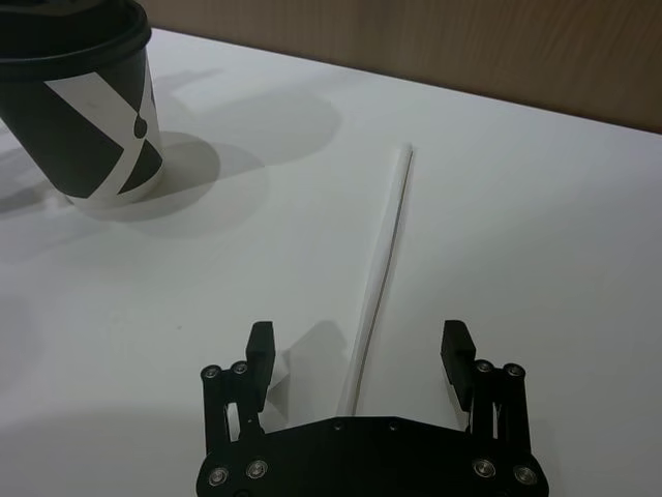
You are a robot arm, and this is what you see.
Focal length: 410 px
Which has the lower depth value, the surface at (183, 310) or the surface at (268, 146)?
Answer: surface at (183, 310)
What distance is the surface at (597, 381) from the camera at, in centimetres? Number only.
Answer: 18.7
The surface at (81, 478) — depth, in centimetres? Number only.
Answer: 15.1
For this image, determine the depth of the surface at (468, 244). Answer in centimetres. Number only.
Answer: 24.2
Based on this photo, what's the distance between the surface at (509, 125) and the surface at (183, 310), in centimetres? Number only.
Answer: 28.6
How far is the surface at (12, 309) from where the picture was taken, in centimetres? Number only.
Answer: 19.6
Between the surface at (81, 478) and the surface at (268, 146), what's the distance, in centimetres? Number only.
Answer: 22.0
